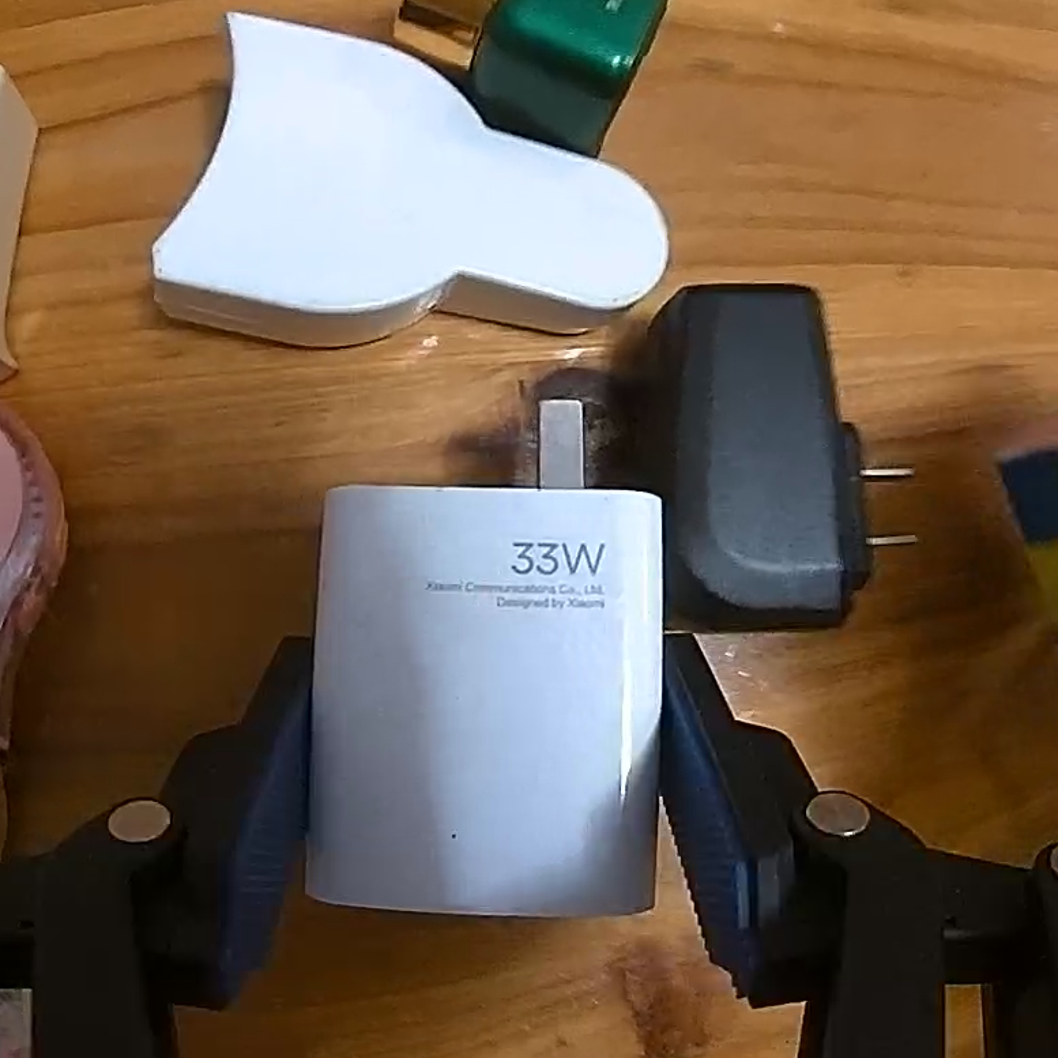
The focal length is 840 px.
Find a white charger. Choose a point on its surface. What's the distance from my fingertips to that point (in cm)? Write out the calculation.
Where the fingertips would meet: at (480, 661), depth ≈ 13.1 cm
White charger: at (490, 624), depth ≈ 9.9 cm
Ahead = object depth - fingertip depth = 9.9 - 13.1 = -3.2 cm
Right of the fingertips ≈ 0.1 cm
Down from the fingertips ≈ -1.3 cm
Total distance = sqrt(ahead^2 + right^2 + down^2) = sqrt((-3.2)^2 + 0.1^2 + (-1.3)^2) = 3.5 cm
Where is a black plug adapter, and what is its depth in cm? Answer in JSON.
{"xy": [748, 451], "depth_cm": 12.6}
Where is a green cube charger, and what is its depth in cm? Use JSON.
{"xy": [543, 33], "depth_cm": 12.2}
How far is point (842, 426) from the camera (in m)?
0.131
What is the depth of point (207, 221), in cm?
12.2
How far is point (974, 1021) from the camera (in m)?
0.133
